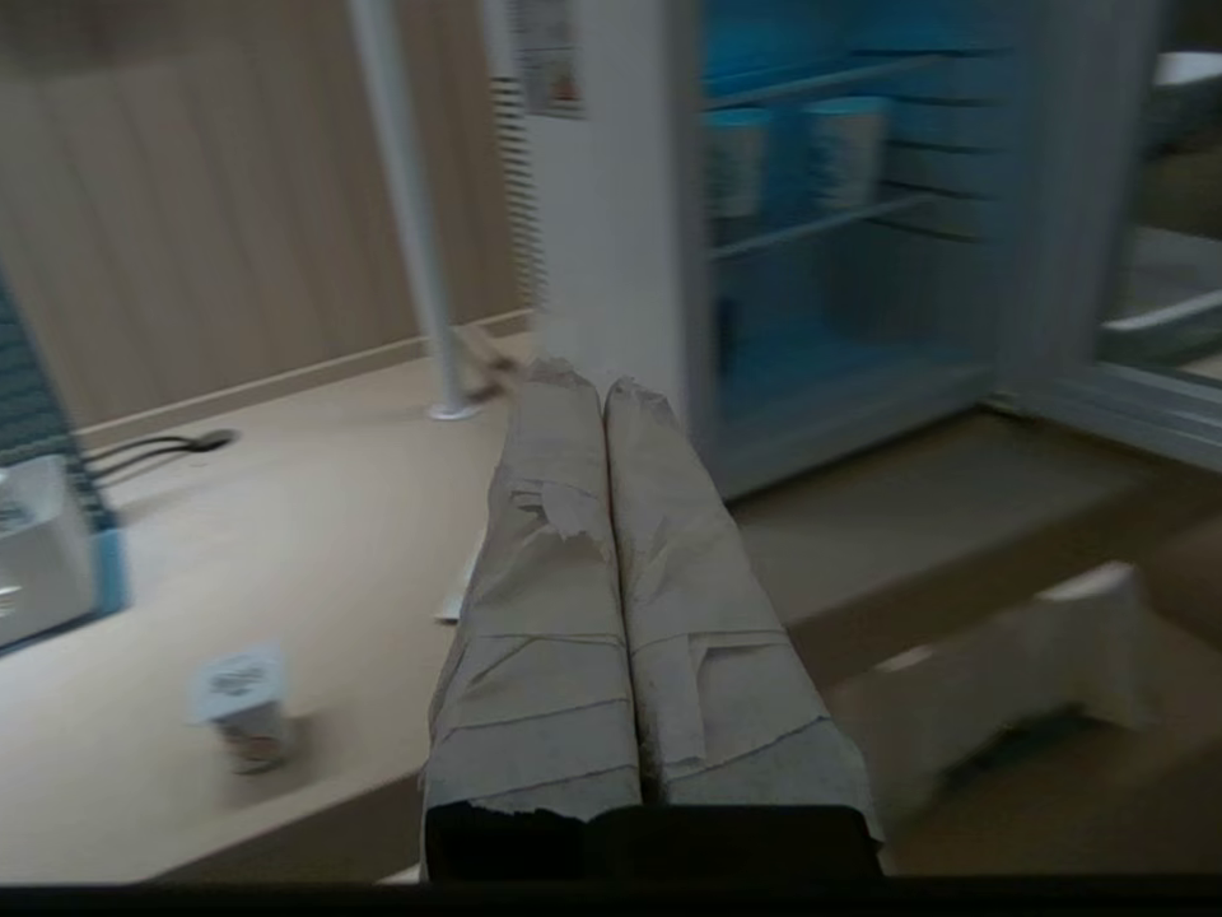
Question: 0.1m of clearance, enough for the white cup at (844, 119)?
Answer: Yes

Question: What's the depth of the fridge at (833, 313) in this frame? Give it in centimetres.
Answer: I'd estimate 93.3cm.

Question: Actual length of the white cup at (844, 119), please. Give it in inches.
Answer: About 3.8in.

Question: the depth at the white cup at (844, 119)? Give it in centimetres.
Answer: The camera is 72.7cm from the white cup at (844, 119).

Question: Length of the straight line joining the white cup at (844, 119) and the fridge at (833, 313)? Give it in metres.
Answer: My estimate is 0.255m.

